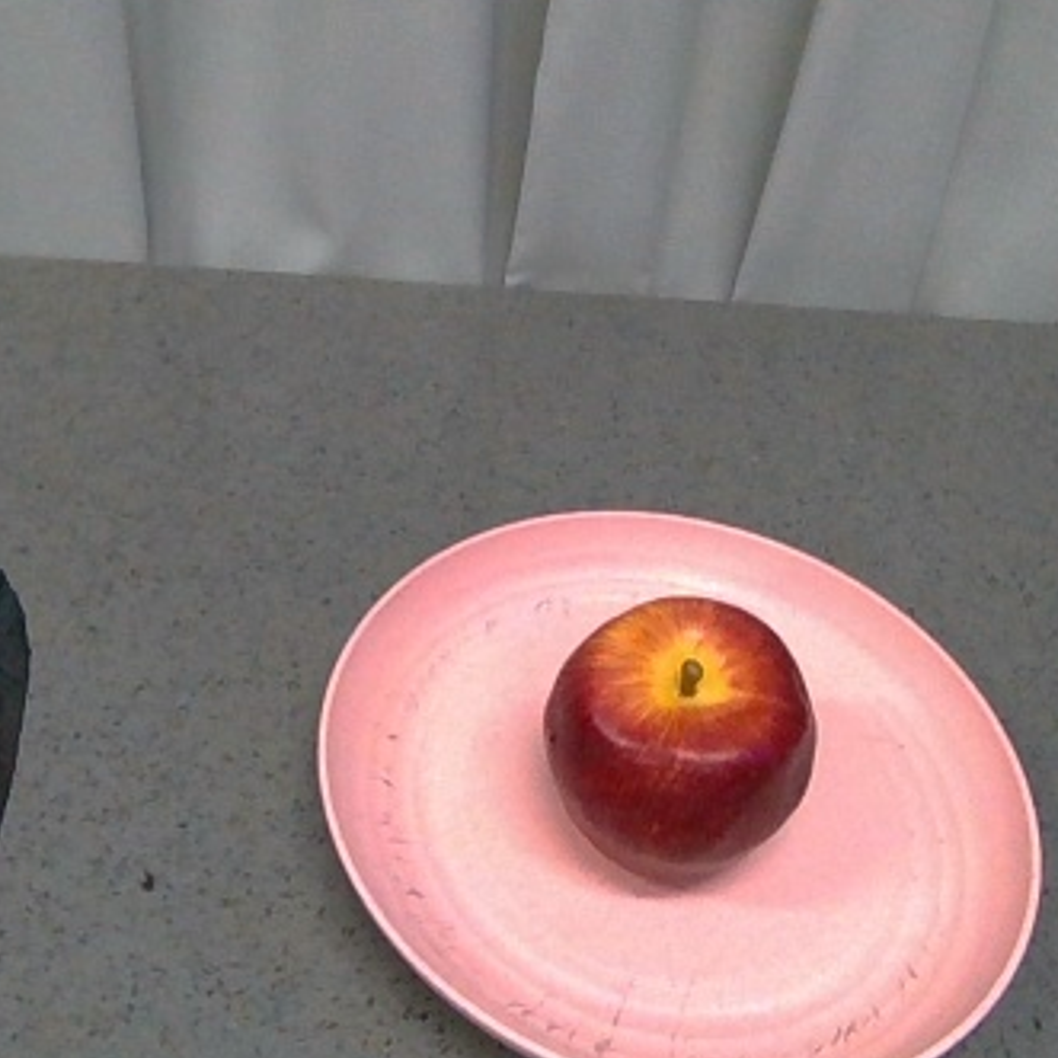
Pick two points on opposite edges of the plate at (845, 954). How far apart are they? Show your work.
Physical size ≈ 22.2 cm
Opposite edges: (349, 646), (1009, 976)
Size in pixels = √((1009 - 349)² + (976 - 646)²) = 738 px
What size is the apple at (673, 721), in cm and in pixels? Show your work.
Physical size ≈ 7.6 cm
Opposite edges: (620, 614), (740, 854)
Size in pixels = √((740 - 620)² + (854 - 614)²) = 268 px
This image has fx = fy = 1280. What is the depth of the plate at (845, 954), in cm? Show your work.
Depth = focal length × physical size / size in pixels = 1280 × 22.2 / 738 = 38.5 cm
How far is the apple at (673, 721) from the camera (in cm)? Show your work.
Depth = focal length × physical size / size in pixels = 1280 × 7.6 / 268 = 36.3 cm
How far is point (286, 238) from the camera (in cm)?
71.0
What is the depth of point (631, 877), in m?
0.396
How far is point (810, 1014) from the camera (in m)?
0.362
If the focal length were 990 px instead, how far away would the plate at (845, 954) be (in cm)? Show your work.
Depth = focal length × physical size / size in pixels = 990 × 22.2 / 738 = 29.8 cm
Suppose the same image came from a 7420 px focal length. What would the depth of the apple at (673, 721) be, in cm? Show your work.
Depth = focal length × physical size / size in pixels = 7420 × 7.6 / 268 = 210.4 cm
